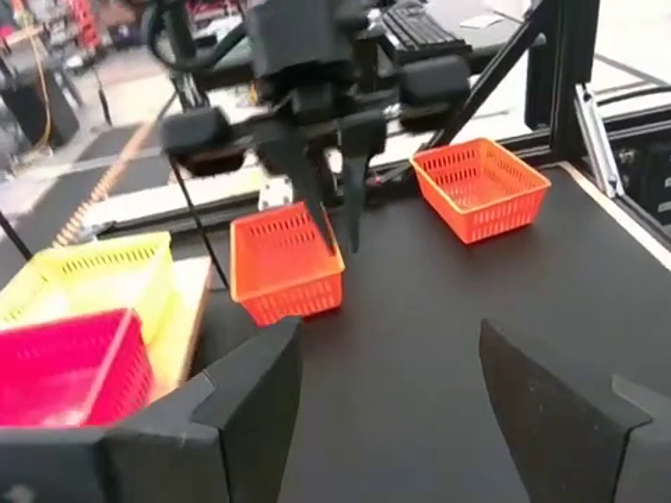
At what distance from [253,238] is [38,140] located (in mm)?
4181

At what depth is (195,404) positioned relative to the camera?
0.064 metres

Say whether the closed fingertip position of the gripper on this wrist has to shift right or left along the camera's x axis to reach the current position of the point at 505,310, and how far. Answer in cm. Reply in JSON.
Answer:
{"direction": "right", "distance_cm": 15.0}

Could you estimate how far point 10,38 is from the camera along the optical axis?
3927 mm

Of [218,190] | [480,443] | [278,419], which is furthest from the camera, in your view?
[218,190]

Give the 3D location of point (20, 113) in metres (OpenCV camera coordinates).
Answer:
(-2.575, -1.127, 3.776)

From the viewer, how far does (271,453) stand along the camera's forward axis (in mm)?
80

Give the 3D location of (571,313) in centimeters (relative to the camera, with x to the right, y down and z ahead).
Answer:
(22.0, 5.8, 41.2)

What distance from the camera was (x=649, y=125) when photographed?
619 mm

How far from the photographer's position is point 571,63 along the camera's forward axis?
1.810 feet

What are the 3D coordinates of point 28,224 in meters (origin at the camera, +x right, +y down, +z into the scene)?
(-1.880, -0.167, 2.827)

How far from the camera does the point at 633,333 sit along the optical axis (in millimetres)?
380

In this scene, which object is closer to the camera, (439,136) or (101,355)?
(101,355)

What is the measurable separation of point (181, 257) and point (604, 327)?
1.649ft

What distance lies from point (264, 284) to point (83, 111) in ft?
15.383

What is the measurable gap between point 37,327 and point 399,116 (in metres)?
0.325

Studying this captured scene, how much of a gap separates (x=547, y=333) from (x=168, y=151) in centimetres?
34.4

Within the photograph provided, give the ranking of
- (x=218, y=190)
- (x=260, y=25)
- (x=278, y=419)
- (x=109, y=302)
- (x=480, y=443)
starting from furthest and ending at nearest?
(x=218, y=190), (x=109, y=302), (x=480, y=443), (x=260, y=25), (x=278, y=419)

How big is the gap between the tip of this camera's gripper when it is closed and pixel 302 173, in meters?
0.191

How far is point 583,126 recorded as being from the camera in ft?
1.858

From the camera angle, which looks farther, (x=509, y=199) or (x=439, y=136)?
(x=439, y=136)

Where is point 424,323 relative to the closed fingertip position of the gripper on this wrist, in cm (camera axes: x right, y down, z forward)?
(7.3, 5.0, 33.0)

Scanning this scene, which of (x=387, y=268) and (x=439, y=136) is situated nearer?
(x=387, y=268)

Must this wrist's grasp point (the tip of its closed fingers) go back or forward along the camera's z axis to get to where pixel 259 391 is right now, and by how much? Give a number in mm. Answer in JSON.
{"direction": "back", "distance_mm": 38}

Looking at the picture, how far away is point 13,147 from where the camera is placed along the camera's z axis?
3842 millimetres

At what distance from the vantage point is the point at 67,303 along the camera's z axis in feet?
1.621

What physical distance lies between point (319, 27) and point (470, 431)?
298 mm
